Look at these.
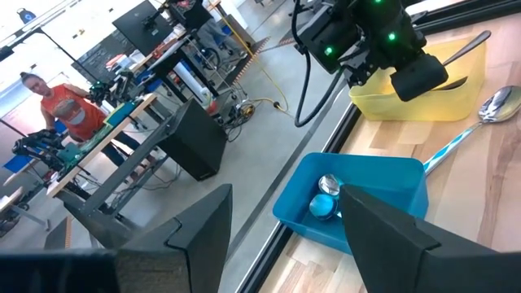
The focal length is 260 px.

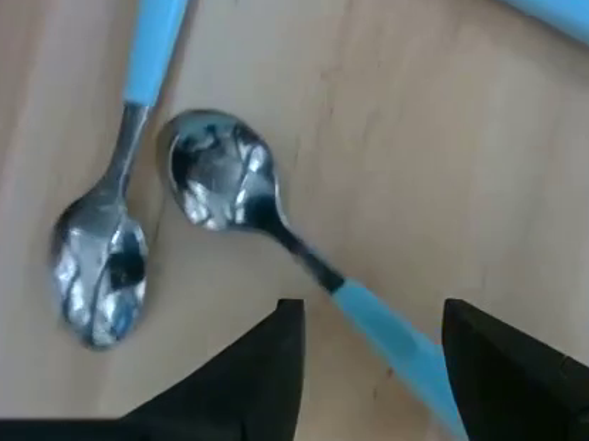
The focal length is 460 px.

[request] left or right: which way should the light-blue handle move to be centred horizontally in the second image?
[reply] right
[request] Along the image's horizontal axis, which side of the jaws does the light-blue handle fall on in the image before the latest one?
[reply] right
